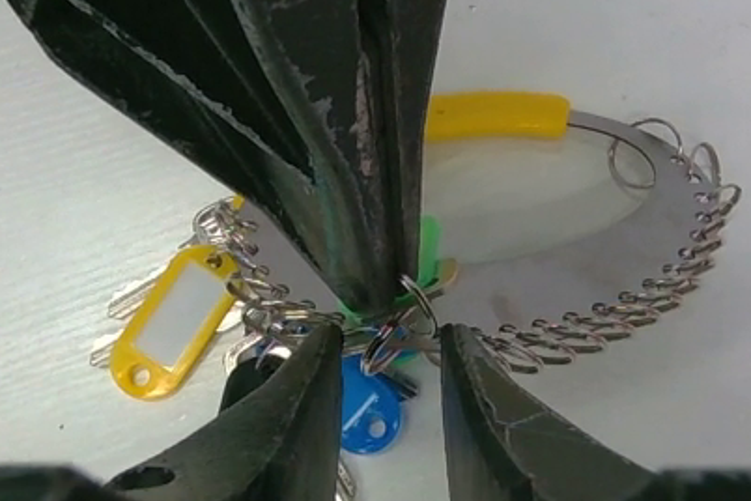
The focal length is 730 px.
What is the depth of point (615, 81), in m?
0.232
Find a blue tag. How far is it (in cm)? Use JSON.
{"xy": [370, 430], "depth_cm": 19.9}
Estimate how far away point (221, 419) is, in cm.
9.4
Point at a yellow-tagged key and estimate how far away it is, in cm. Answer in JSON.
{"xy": [170, 328], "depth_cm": 21.2}
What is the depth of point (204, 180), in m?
0.224
